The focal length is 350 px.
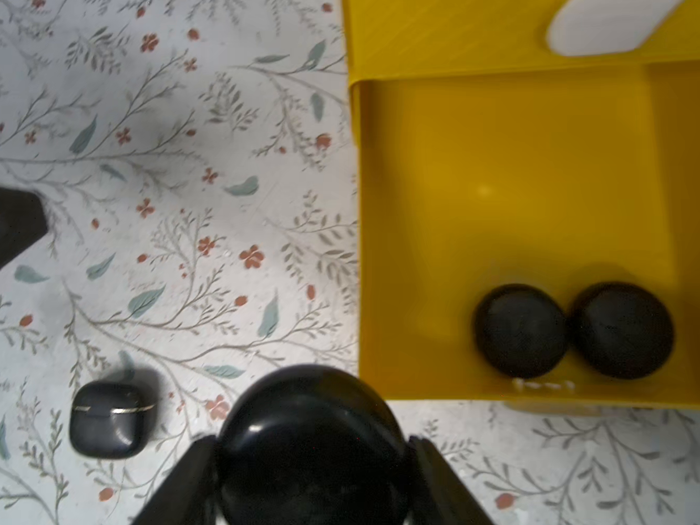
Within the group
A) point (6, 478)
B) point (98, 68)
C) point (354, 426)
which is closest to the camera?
point (354, 426)

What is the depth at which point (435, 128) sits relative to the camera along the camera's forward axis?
0.25 meters

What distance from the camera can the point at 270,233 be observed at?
0.25m

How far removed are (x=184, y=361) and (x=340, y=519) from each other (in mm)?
190

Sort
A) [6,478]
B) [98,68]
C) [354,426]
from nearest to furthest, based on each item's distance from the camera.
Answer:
1. [354,426]
2. [6,478]
3. [98,68]

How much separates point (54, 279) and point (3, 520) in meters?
0.16

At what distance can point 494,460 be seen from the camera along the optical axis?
0.22 meters

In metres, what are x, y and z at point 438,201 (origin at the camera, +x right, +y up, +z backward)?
(0.057, 0.038, -0.240)

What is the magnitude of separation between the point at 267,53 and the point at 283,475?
0.28 metres

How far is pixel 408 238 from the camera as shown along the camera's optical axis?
0.24 m

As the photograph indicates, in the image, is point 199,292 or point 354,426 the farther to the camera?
point 199,292

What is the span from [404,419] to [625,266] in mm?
159

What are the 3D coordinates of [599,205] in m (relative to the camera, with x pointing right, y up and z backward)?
(0.153, 0.034, -0.237)

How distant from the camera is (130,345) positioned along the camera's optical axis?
0.24 meters

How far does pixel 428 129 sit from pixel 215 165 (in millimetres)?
157

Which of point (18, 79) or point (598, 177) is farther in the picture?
point (18, 79)

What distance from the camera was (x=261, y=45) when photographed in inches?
10.76

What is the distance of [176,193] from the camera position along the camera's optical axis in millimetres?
257

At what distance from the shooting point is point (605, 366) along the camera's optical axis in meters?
0.21

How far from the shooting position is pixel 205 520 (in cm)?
8.0

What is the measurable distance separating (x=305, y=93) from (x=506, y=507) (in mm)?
284

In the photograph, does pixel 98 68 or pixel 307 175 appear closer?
pixel 307 175

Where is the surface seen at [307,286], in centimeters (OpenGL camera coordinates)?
(-3.1, -1.5, -24.1)
